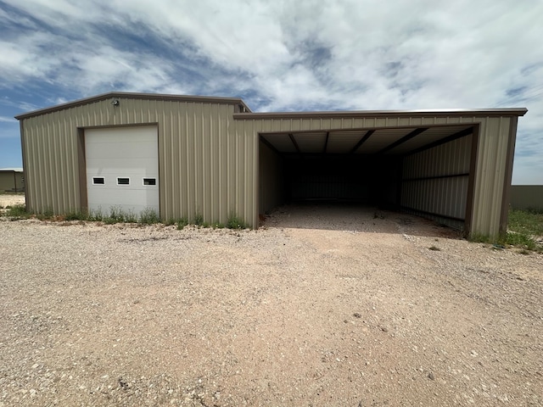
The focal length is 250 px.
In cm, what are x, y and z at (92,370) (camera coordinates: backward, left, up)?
(-195, 138, -129)

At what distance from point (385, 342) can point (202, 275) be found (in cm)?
268

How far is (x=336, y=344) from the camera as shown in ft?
7.68

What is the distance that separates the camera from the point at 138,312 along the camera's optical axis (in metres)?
2.81

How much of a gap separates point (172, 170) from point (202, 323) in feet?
21.5

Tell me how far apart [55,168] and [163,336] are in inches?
407

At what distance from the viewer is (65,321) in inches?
103

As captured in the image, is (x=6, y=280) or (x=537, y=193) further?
(x=537, y=193)

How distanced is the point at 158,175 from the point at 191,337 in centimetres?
718

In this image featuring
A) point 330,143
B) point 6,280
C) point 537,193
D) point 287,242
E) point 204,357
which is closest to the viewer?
point 204,357

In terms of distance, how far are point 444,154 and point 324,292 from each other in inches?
346

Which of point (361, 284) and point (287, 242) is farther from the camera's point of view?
point (287, 242)

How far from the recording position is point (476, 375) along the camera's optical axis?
6.55 feet

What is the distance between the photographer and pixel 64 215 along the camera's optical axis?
9.31 metres

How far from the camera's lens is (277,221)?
9383 millimetres

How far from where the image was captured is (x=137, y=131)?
866 centimetres

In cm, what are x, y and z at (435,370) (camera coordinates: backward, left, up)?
(-204, -133, -135)

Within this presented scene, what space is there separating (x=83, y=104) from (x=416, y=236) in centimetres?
1178

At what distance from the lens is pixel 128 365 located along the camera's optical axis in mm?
2012

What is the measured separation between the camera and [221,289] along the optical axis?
344 cm

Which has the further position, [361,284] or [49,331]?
[361,284]

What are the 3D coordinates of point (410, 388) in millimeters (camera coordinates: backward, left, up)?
(-1853, -1017, -1359)

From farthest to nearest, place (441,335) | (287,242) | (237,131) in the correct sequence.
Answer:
(237,131) > (287,242) > (441,335)
